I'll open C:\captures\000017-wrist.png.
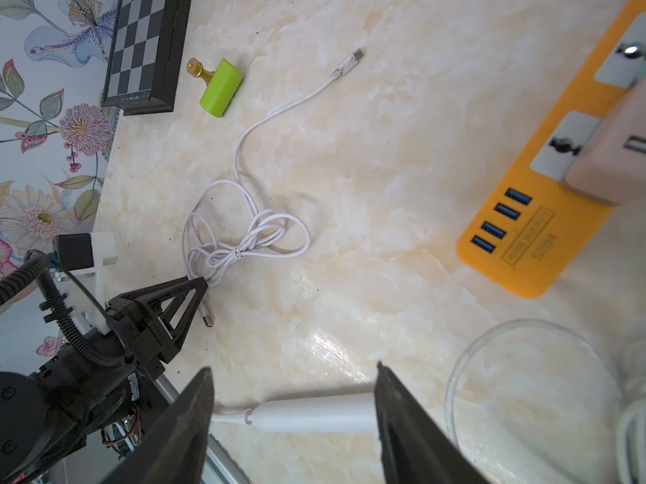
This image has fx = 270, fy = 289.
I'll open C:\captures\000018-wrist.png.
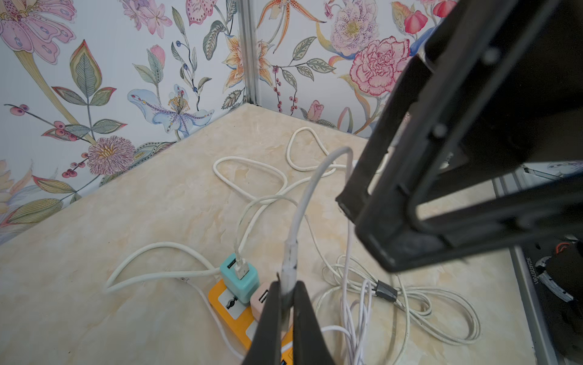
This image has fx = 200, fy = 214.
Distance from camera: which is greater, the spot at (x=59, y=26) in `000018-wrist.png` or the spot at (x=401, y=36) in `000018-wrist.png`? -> the spot at (x=401, y=36) in `000018-wrist.png`
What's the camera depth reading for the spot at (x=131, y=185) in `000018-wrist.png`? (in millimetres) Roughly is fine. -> approximately 417 millimeters
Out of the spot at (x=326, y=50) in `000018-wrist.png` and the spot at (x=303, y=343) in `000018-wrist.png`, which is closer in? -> the spot at (x=303, y=343) in `000018-wrist.png`
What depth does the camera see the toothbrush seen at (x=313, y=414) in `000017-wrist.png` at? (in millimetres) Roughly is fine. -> approximately 236 millimeters
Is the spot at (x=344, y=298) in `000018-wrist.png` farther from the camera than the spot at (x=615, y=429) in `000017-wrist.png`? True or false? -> true
